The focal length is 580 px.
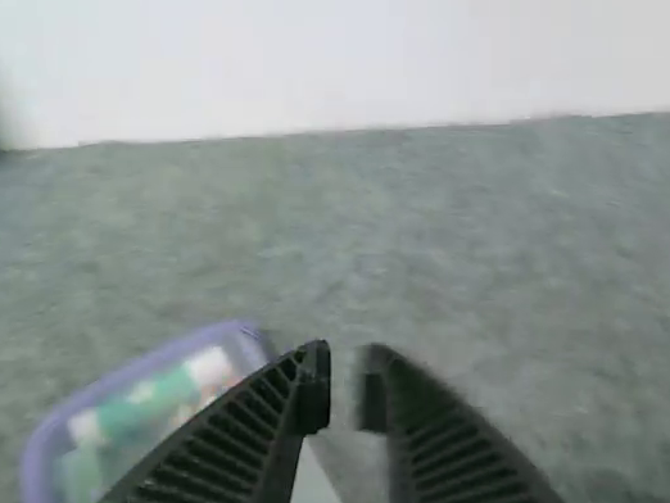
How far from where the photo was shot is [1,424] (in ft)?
1.111

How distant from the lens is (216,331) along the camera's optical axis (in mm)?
360

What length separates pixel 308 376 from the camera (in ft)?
0.377

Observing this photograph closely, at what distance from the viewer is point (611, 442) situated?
267 millimetres

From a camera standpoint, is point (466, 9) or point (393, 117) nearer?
point (466, 9)

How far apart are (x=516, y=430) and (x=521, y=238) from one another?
0.475 feet

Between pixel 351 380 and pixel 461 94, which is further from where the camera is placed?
pixel 461 94

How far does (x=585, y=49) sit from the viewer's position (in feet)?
1.469

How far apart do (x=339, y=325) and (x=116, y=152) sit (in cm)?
32.3

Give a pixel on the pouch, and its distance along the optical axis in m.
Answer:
(111,384), 0.339 m

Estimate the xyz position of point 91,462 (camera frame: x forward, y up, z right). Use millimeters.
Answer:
(310, -108, -124)

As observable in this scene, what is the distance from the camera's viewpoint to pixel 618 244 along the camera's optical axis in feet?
1.187

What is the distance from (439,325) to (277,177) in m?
0.210

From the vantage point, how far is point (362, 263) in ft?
1.272

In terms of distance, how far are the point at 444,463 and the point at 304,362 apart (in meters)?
0.040

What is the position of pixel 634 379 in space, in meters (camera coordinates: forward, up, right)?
(0.289, -0.066, 0.154)

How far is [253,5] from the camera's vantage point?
1.534 feet
